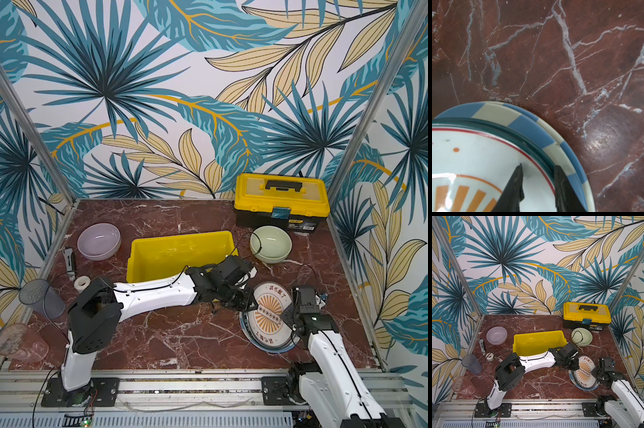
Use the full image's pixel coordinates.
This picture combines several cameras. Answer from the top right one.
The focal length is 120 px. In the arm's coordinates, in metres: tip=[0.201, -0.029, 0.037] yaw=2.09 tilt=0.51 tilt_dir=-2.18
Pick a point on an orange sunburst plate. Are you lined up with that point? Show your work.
Orange sunburst plate: pixel (444, 165)
Going straight down, the gripper lands at: (542, 156)
Offset right in the image: about -0.073 m
Offset up in the image: about 0.003 m
Image right, in the arm's axes = (cos(yaw), sin(yaw)) = (cos(2.09), sin(2.09)) = (-0.496, 0.868)
Image up, in the arm's axes = (-sin(yaw), cos(yaw)) = (-0.868, -0.496)
Move = offset right * image right + offset up * image up = -0.073 * (-0.496, 0.868) + 0.003 * (-0.868, -0.496) = (0.034, -0.065) m
New position = tip + move = (0.201, -0.029) + (0.034, -0.065) = (0.235, -0.094) m
Distance to move = sqrt(0.034^2 + (-0.065)^2) = 0.073 m
Lined up (within 0.02 m)? 0.073 >= 0.02, so no
